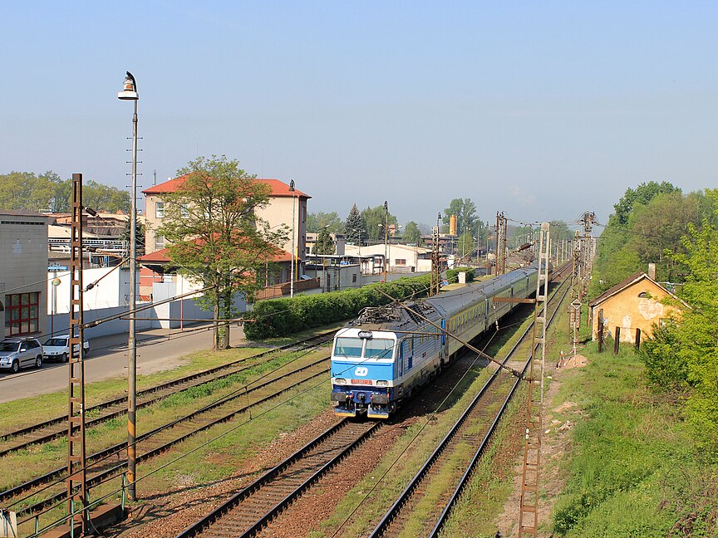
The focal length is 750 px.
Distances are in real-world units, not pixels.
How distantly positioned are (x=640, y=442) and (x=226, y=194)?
24.1 m

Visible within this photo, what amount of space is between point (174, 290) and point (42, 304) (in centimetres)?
1323

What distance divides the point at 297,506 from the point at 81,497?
4.68 metres

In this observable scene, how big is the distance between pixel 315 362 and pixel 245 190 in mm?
9566

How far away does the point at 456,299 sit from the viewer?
35340mm

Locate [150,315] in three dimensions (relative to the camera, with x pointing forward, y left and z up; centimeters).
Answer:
(4842, 1345, -304)

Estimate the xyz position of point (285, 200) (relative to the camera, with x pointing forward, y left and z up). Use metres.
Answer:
(75.02, 7.37, 6.87)

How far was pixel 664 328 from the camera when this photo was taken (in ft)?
93.1

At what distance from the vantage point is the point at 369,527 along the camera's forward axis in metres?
15.9

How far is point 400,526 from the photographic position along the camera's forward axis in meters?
16.2

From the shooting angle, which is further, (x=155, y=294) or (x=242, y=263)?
(x=155, y=294)

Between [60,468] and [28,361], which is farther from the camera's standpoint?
[28,361]

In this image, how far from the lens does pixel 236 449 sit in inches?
839

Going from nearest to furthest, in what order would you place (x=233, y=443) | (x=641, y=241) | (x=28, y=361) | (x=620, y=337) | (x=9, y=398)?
(x=233, y=443) → (x=9, y=398) → (x=28, y=361) → (x=620, y=337) → (x=641, y=241)

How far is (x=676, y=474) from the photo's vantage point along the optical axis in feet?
55.5

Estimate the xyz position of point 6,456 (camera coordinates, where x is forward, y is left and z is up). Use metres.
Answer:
(20.00, 9.41, -5.00)

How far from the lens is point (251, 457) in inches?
819

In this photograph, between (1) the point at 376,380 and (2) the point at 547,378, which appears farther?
(2) the point at 547,378

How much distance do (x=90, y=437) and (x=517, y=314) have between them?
4267cm

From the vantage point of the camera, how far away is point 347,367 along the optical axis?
23397 millimetres

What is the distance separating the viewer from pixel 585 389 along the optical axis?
92.6 feet

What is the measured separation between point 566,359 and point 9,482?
88.5 ft

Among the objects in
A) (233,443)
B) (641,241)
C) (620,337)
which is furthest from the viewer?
(641,241)
